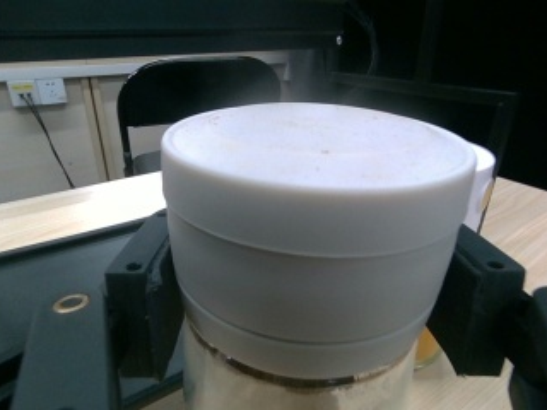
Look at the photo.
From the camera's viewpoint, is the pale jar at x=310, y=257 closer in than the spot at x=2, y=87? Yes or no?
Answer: Yes.
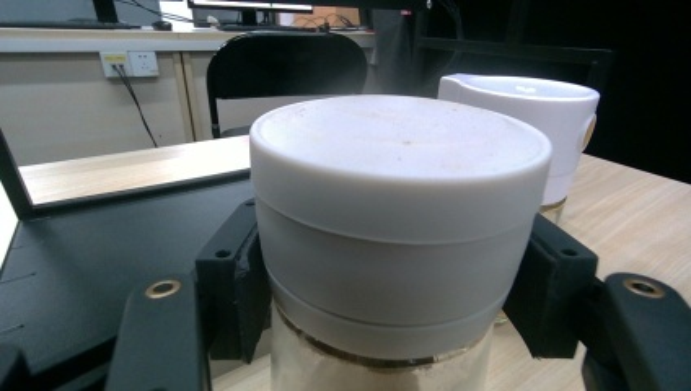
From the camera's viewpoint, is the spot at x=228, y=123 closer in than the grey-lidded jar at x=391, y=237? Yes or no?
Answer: No.
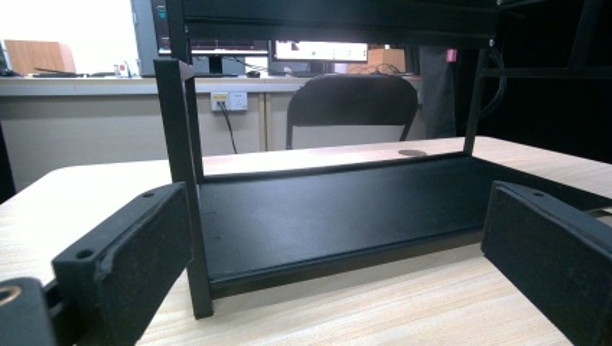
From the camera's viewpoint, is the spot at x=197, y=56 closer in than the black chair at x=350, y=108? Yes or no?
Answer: No.
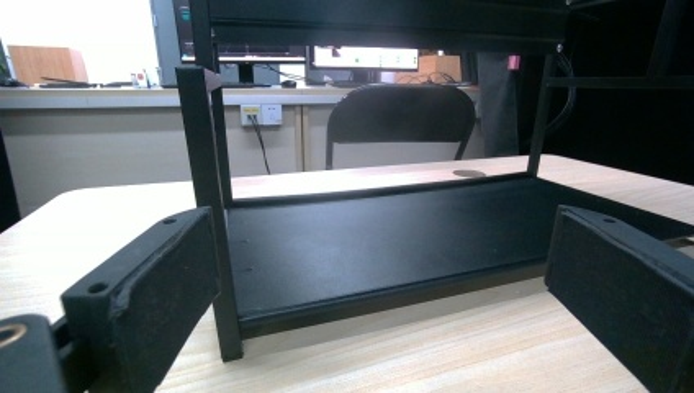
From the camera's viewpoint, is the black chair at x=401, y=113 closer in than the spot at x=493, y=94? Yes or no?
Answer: Yes.
